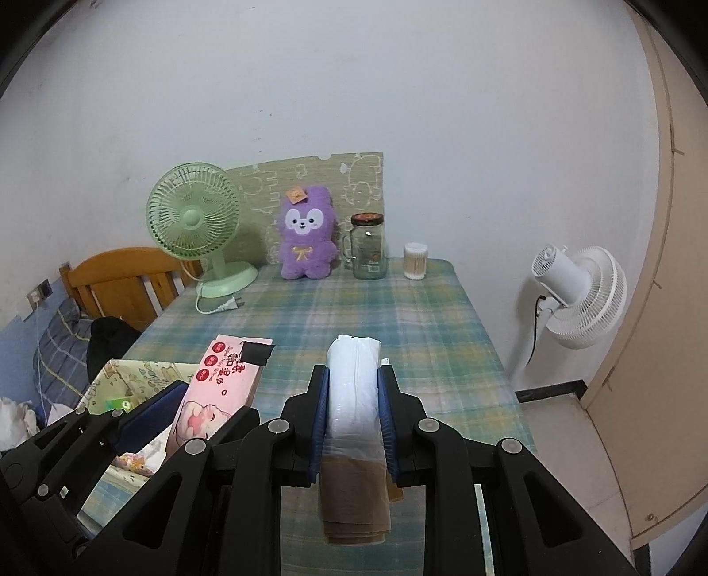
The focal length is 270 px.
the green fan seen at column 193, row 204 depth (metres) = 0.458
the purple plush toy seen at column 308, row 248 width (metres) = 0.124
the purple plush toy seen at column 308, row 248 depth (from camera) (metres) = 0.607
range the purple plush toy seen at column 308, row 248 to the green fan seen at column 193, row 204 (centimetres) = 27.8
